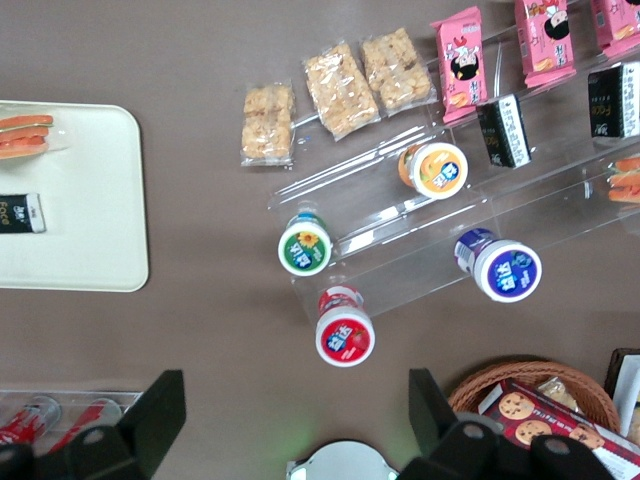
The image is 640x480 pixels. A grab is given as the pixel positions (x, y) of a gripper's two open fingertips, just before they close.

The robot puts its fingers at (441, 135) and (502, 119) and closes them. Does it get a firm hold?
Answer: No

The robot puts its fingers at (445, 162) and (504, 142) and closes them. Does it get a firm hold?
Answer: No

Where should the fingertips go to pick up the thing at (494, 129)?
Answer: [[470, 140], [530, 124]]

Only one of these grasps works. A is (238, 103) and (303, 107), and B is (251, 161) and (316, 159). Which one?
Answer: A

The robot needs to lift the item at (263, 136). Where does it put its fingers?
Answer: [[236, 123], [301, 124]]

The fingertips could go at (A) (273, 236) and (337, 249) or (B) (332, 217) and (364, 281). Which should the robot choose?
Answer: A

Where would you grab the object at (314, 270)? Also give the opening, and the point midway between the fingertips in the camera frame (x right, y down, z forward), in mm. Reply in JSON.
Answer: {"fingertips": [[271, 238], [339, 247]], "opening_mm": 75, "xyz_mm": [-21, 2, 427]}

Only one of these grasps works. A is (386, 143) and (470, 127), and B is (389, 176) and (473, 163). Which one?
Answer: B

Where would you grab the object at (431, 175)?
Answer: [[424, 204], [439, 133]]

